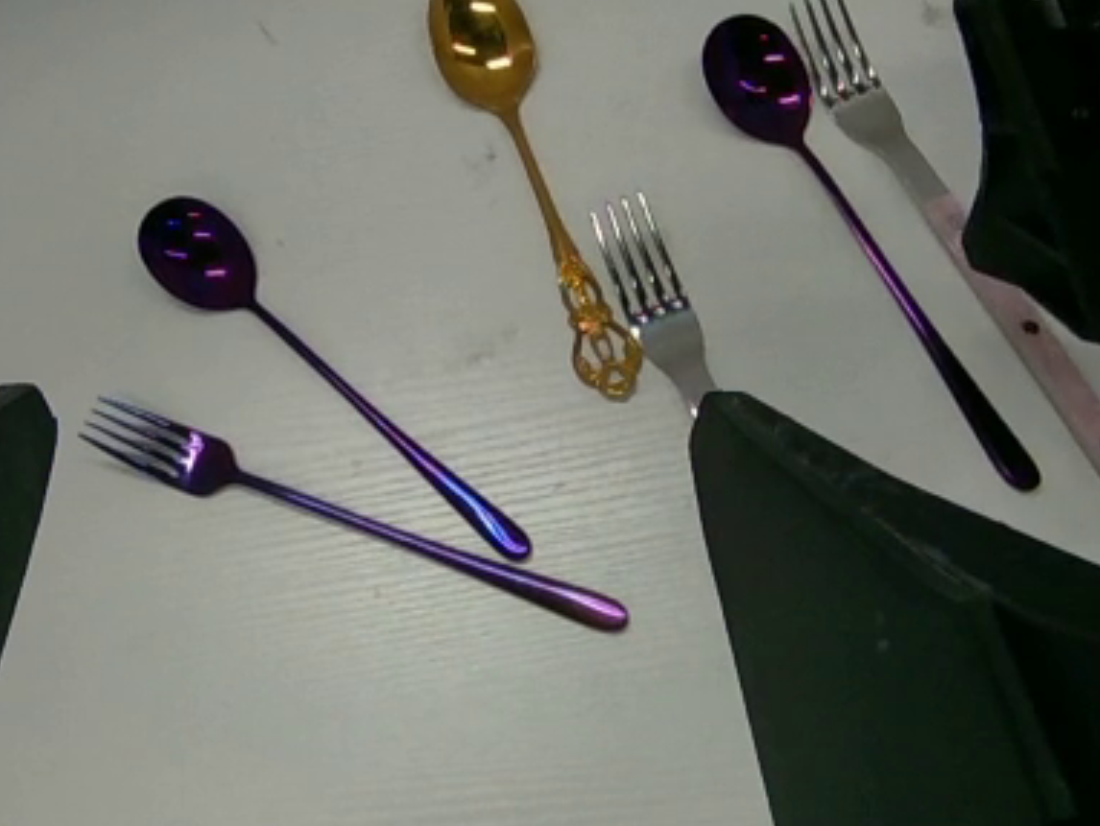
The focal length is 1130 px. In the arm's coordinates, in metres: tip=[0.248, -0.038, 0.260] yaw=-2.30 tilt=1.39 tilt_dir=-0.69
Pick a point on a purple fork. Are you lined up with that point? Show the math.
Purple fork: at (341, 507)
Where the gripper would land if lowered straight down: (558, 699)
Gap right in the picture ~ -0.076 m
Gap up in the picture ~ 0.069 m
Picture right, in the arm's axes = (cos(yaw), sin(yaw)) = (cos(-2.30), sin(-2.30)) = (-0.666, -0.746)
Picture up, in the arm's axes = (-sin(yaw), cos(yaw)) = (0.746, -0.666)
Move = gap right * picture right + gap up * picture up = -0.076 * (-0.666, -0.746) + 0.069 * (0.746, -0.666) = (0.102, 0.011) m
Goal = tip + move = (0.248, -0.038) + (0.102, 0.011) = (0.350, -0.027) m
Distance to move = sqrt(0.102**2 + 0.011**2) = 0.103 m
Lined up (within 0.02 m)? 0.103 >= 0.02, so no
